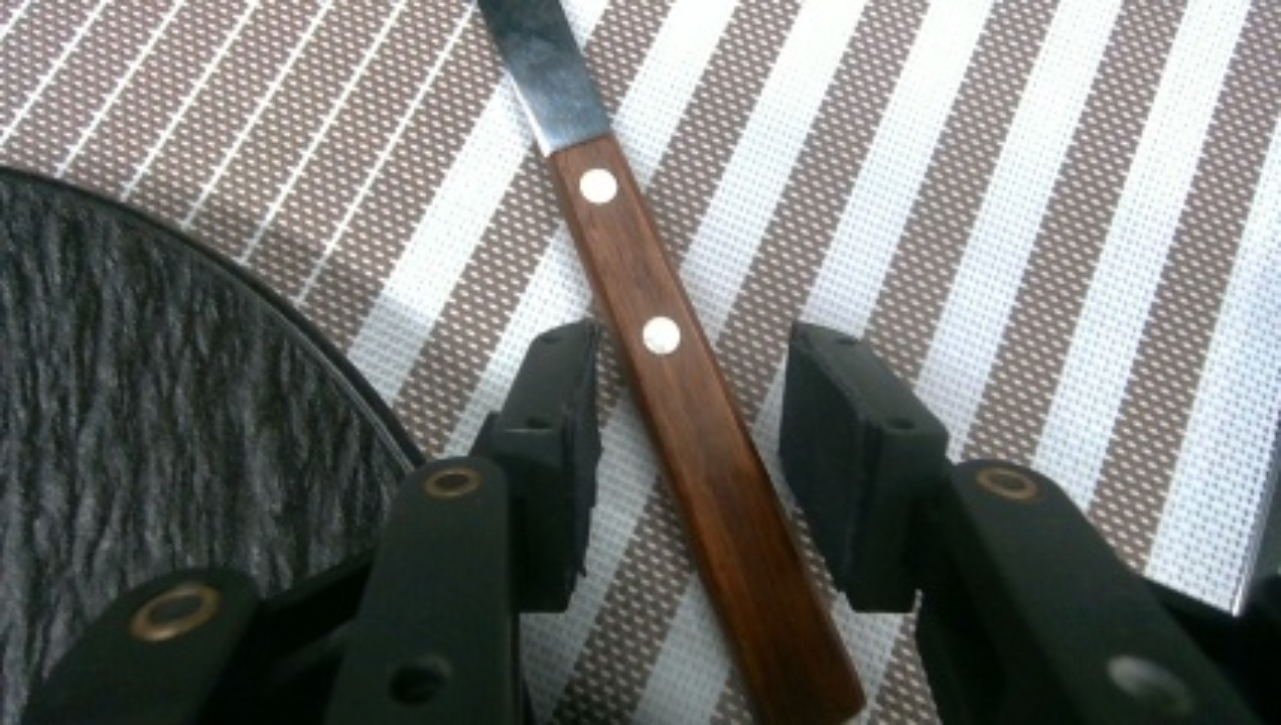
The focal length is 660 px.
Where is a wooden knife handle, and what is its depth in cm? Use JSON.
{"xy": [774, 620], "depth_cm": 8.6}
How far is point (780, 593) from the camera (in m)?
0.087
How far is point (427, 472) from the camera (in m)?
0.071
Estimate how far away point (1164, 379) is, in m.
0.114
